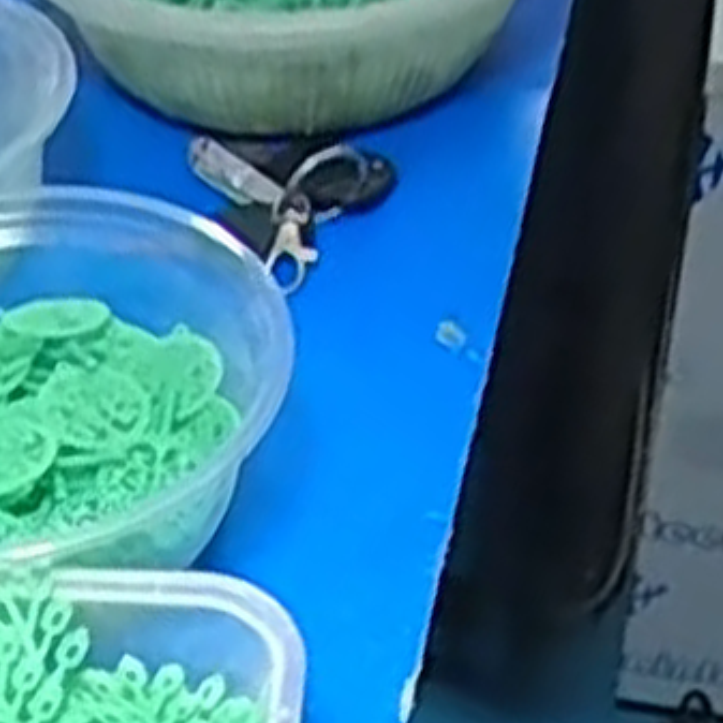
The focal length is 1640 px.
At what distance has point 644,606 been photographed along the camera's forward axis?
1.175 m

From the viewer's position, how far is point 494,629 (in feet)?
4.336

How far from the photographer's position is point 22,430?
1.306 feet

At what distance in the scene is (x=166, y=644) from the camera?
34.9 centimetres

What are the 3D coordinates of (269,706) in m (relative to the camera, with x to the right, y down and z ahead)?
(-0.018, 0.068, 0.321)

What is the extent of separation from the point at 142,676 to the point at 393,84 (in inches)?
10.47

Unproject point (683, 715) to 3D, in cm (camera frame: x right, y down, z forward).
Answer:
(23.8, 26.4, 123.8)

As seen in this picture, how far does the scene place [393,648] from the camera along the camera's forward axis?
395 mm

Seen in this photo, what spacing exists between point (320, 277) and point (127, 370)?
0.338 feet

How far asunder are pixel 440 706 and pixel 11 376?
3.013 feet

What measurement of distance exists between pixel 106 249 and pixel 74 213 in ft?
0.048

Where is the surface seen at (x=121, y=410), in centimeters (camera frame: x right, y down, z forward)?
(-6.0, 1.2, 40.7)

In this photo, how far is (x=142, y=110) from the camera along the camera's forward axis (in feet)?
1.892

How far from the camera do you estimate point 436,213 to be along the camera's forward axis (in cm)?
55.3

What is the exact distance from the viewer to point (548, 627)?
133.2 cm

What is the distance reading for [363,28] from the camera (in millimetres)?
520
